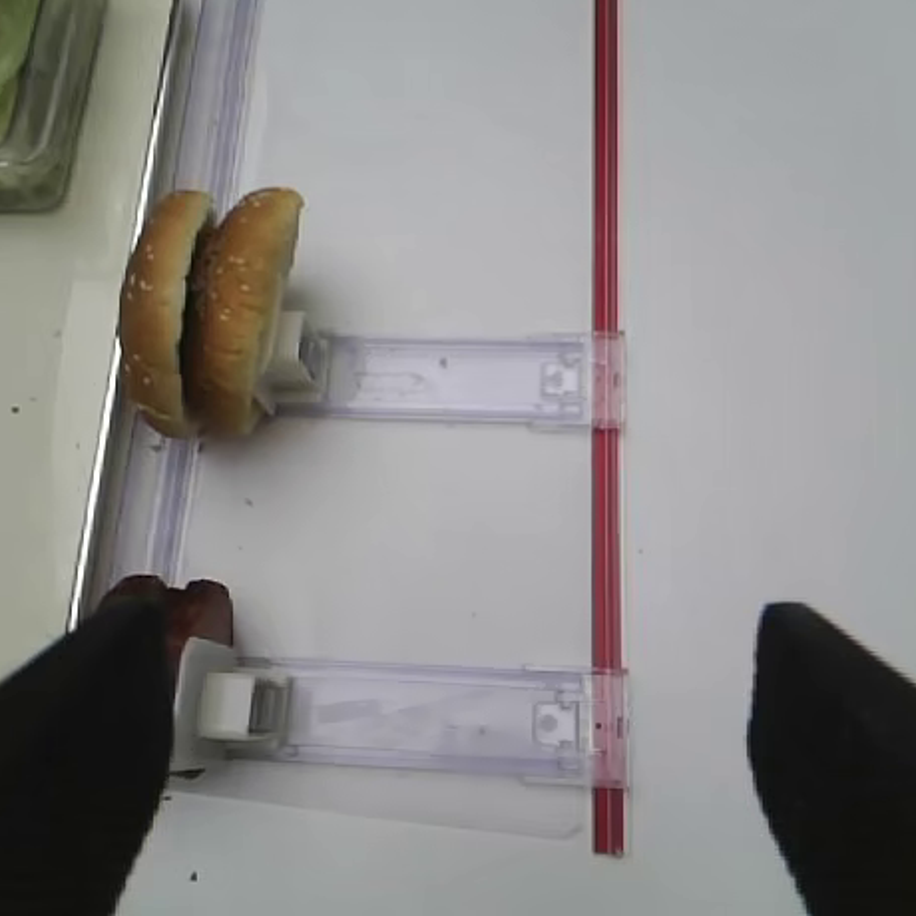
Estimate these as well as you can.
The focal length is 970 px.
1. How far is the pale bun disc at (152, 297) in front of your fingers, counting only the direction they point? Use a full sentence.
Projected onto the approach axis, the distance from the fingertips to the pale bun disc at (152, 297) comes to 0.191 meters.
2. lateral offset of the pale bun disc at (152, 297) from the gripper fingers? Use a full sentence.
In the left-right direction, the pale bun disc at (152, 297) is displaced from the claw by 0.093 meters left.
